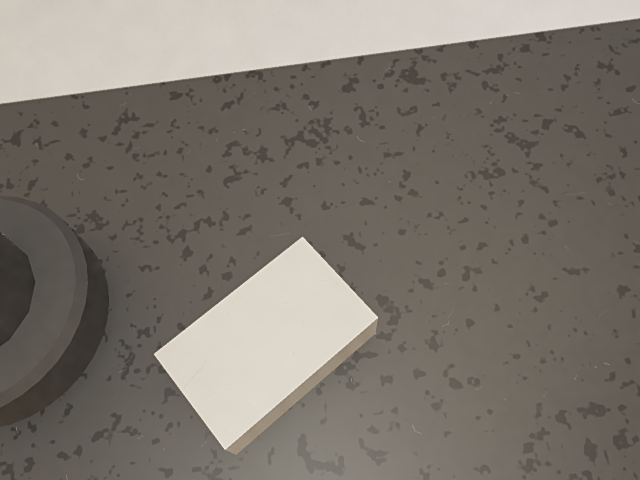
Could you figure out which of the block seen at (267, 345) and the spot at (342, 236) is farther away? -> Of the block seen at (267, 345) and the spot at (342, 236), the more remote from the camera is the spot at (342, 236).
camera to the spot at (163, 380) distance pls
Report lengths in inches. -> In camera coordinates, the spot at (163, 380) has a depth of 11.2 inches.
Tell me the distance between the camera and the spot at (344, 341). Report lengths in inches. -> The distance from the camera to the spot at (344, 341) is 10.3 inches.
